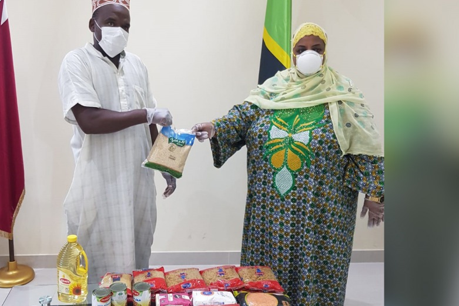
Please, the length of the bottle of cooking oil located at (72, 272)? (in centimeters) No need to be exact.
28
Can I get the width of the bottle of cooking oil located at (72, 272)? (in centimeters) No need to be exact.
12
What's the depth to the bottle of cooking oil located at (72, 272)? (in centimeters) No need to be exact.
209
